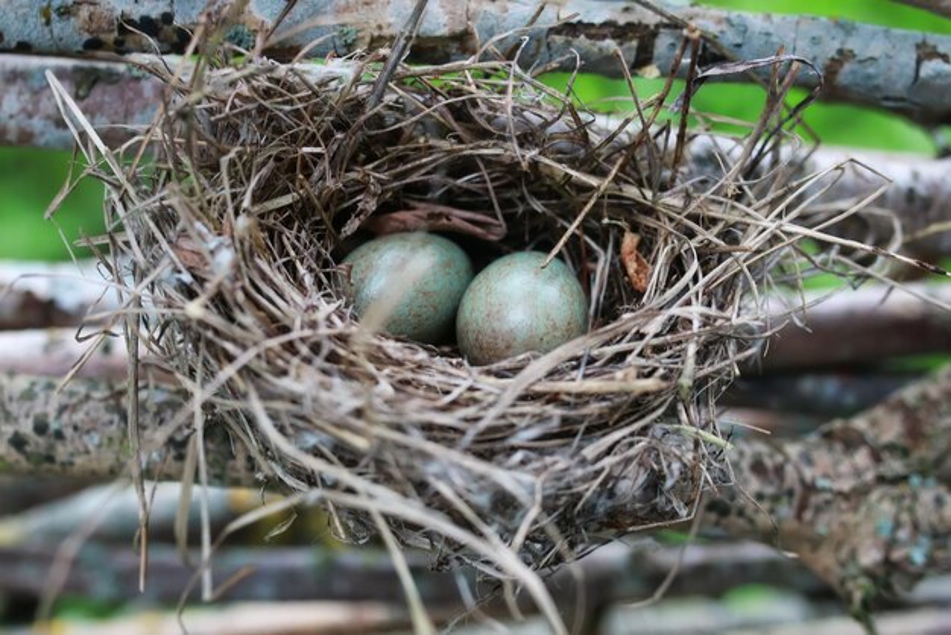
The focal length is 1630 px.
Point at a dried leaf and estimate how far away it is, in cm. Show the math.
Position in the image: (635, 262)
Edges: (626, 231), (643, 292)
Span in the image = sqrt((643 - 626)^2 + (292 - 231)^2) = 63 px
Real span: about 1.3 cm
Distance from the camera = focal length * real span / span in the image = 1630 * 1.3 / 63 = 33.6 cm
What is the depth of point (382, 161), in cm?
34.6
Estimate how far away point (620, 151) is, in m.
0.344
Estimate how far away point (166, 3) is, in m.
0.346
